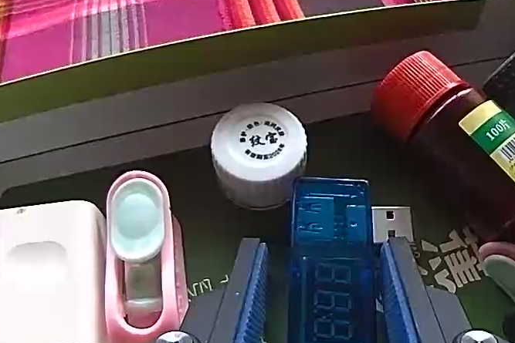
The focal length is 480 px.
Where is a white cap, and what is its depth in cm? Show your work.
Pixel: (258, 152)
Edge pixels: (259, 102), (259, 209)
Size in pixels = 209 - 102 = 107 px
Real size ≈ 3.1 cm
Depth = focal length * real size / size in pixels = 480 * 3.1 / 107 = 13.9 cm
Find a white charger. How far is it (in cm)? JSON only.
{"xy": [48, 285], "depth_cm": 10.0}
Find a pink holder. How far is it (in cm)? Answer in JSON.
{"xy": [144, 262], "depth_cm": 10.6}
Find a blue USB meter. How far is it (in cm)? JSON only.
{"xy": [330, 285], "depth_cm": 11.4}
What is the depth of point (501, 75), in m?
0.148
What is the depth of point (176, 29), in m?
0.183
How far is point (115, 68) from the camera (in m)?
0.127
